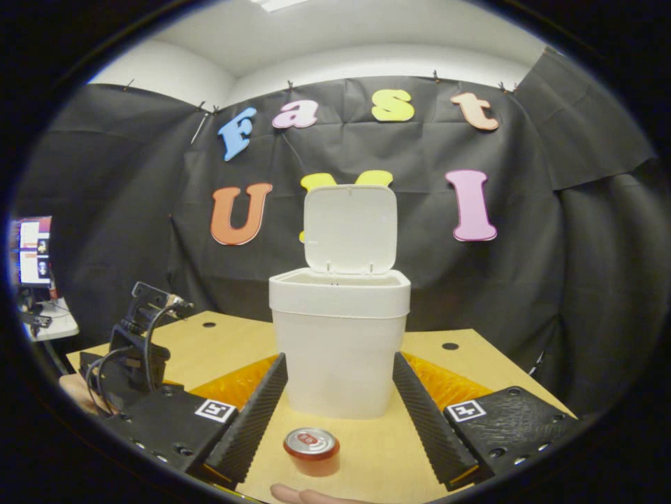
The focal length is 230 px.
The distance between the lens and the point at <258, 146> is 91.7 cm.
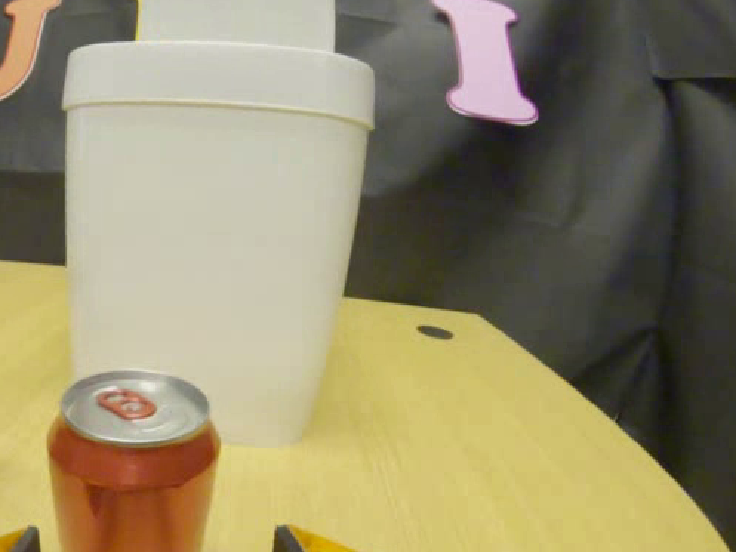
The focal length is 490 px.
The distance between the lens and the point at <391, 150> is 78.2 cm.
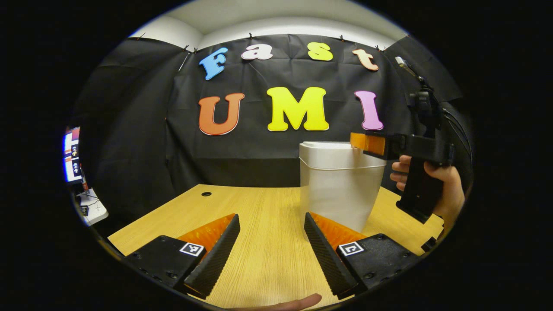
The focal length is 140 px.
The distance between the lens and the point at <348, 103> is 66.2 cm.
